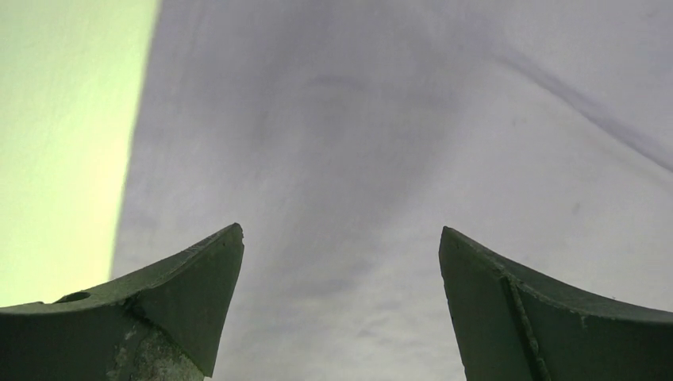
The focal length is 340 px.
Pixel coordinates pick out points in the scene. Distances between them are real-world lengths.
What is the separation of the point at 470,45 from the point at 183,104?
176 millimetres

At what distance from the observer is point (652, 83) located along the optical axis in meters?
0.255

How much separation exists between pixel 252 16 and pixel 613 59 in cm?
24.7

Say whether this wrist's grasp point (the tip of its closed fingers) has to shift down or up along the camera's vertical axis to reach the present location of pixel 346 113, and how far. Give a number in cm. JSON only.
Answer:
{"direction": "up", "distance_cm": 6.8}

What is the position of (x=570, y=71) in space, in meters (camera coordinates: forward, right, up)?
(0.236, 0.158, 0.086)

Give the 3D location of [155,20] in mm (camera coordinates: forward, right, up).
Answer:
(173, -95, 89)

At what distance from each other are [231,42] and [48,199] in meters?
0.139

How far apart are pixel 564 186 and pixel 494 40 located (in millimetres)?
137

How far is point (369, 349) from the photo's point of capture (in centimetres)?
30.0

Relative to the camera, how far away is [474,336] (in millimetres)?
110

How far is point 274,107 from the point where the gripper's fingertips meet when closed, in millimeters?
95

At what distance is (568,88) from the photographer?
24.1cm

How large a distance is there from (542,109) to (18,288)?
1.200 feet

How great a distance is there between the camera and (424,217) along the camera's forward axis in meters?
0.257

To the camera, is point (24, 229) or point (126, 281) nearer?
point (126, 281)

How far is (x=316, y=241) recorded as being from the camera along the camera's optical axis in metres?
0.245

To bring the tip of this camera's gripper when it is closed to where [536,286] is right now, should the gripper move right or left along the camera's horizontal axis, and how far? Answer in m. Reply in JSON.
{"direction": "right", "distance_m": 0.050}

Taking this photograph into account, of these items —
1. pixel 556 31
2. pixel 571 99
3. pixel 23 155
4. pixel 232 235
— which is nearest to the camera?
pixel 232 235

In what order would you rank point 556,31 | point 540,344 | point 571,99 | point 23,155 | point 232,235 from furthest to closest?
point 571,99, point 556,31, point 23,155, point 232,235, point 540,344

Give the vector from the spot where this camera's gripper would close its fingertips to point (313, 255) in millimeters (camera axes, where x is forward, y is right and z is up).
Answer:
(100, -19, -27)

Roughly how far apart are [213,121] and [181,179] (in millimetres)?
42

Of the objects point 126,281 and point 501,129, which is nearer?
point 126,281

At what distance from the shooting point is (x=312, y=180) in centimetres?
22.6

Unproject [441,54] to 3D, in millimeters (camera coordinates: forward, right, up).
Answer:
(212, 62, 87)

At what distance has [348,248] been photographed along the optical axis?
253 millimetres

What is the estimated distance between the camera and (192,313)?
99 mm

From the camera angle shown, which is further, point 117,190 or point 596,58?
point 596,58
